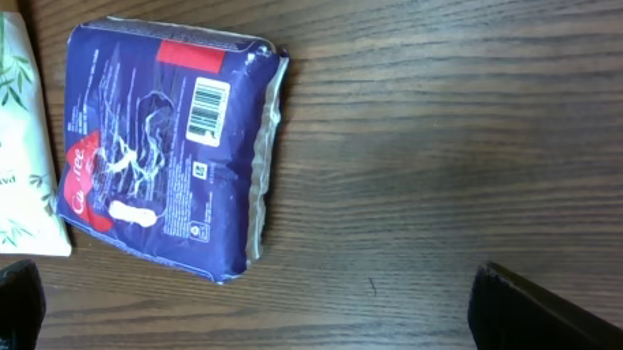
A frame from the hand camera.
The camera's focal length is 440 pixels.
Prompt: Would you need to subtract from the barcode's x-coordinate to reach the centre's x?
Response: no

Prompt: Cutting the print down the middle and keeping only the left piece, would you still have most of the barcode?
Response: yes

